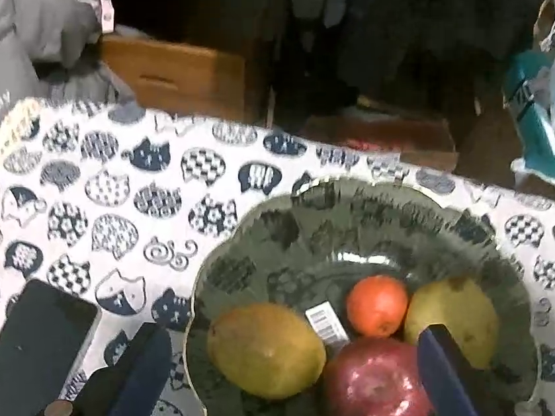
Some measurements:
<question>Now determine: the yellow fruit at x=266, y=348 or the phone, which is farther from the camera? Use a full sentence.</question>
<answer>For the yellow fruit at x=266, y=348 versus the phone, the deeper object is the phone.</answer>
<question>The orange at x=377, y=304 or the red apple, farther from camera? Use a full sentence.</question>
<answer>Seen from the camera, of the orange at x=377, y=304 and the red apple the further one is the orange.</answer>
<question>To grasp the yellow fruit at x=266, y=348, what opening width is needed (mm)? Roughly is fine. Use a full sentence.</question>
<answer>The breadth of the yellow fruit at x=266, y=348 is about 60mm.</answer>
